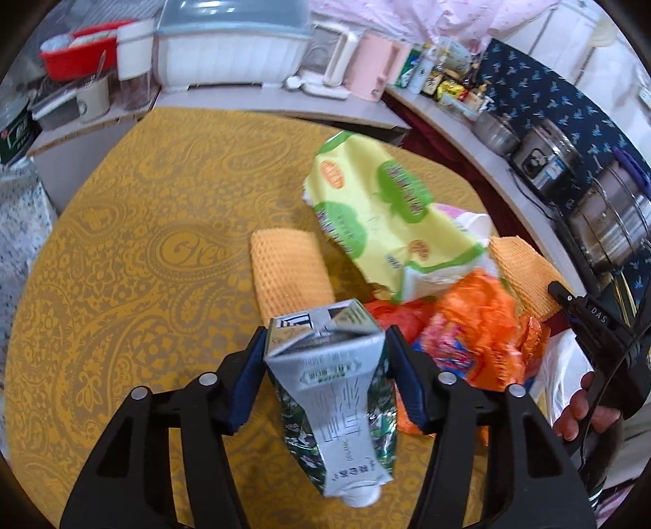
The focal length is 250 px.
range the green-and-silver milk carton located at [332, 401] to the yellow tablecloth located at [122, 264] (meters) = 0.219
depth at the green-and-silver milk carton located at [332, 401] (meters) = 0.089
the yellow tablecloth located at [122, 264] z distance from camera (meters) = 0.177
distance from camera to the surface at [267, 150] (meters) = 0.324
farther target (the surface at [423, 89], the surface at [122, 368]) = surface at [423, 89]
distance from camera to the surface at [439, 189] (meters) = 0.406
